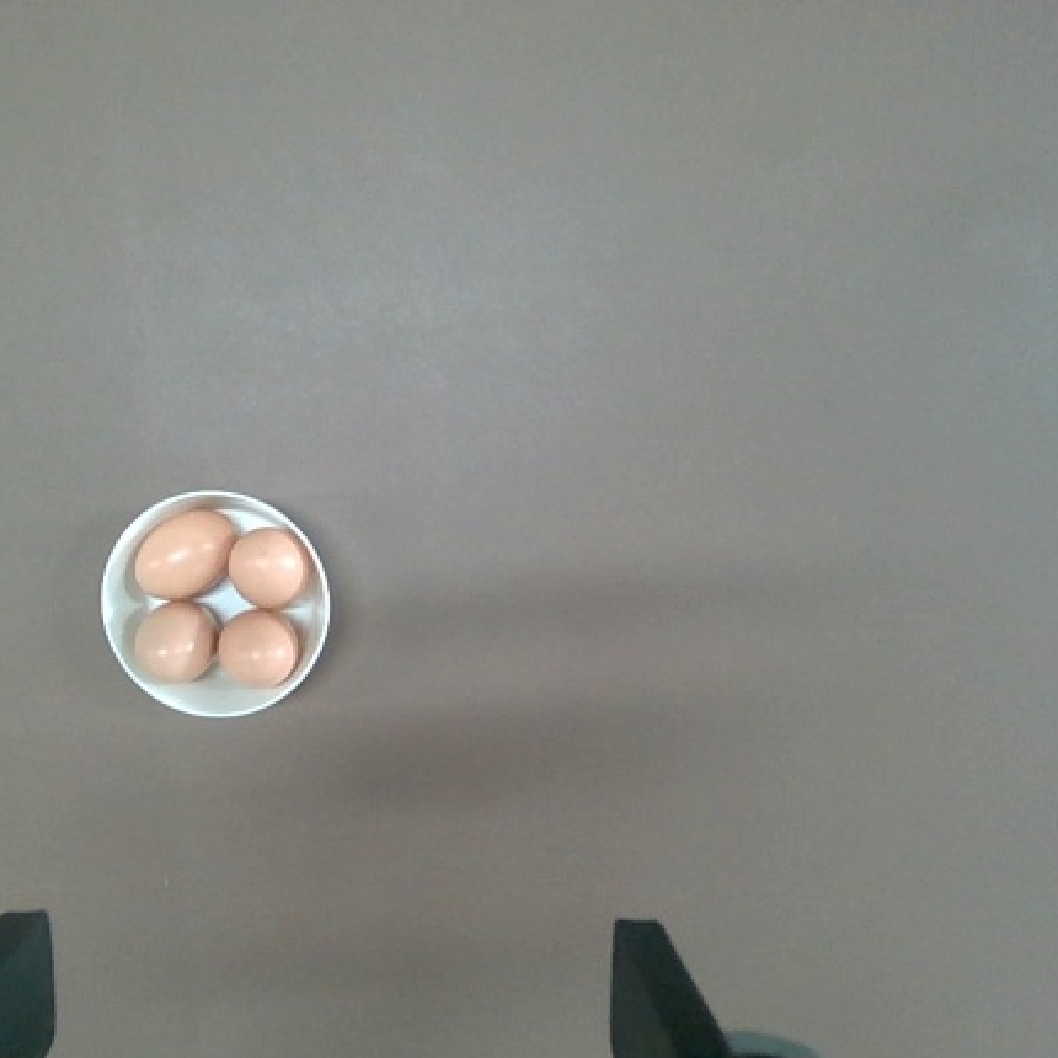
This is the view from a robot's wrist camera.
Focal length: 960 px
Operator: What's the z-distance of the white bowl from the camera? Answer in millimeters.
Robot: approx. 507 millimeters
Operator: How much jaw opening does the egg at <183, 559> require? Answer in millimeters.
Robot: approx. 41 millimeters
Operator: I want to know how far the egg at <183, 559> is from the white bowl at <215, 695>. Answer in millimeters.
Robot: approx. 74 millimeters
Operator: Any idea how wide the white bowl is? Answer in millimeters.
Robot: approx. 119 millimeters
